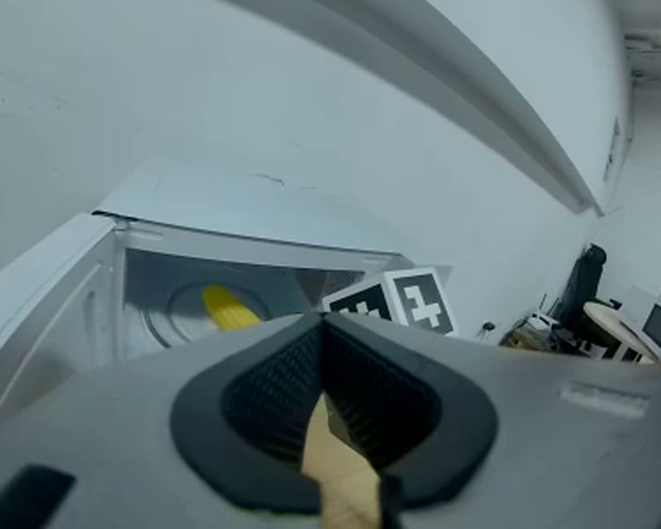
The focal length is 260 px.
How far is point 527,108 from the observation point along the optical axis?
0.73 m

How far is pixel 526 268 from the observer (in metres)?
1.63

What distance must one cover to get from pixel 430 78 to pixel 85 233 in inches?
34.83

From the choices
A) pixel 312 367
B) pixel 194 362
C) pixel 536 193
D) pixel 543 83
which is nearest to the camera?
pixel 194 362

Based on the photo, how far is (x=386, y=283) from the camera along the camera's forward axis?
0.20 m

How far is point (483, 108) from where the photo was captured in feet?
2.65

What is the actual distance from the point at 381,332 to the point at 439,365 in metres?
0.03

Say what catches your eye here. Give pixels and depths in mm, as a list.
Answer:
- corn [231, 309]: 398 mm

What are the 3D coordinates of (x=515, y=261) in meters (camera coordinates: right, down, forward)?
(1.115, 0.037, 1.478)

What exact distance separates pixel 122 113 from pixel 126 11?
216 mm

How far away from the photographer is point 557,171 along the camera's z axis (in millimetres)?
1362

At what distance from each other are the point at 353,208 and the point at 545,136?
3.222 feet

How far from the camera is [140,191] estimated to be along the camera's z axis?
0.24 m

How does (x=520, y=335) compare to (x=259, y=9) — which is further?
(x=520, y=335)

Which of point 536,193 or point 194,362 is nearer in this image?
point 194,362

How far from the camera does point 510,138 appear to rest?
37.90 inches

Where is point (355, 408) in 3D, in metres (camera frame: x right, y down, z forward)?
(0.010, 0.056, 0.102)

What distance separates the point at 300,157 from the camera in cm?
60.1
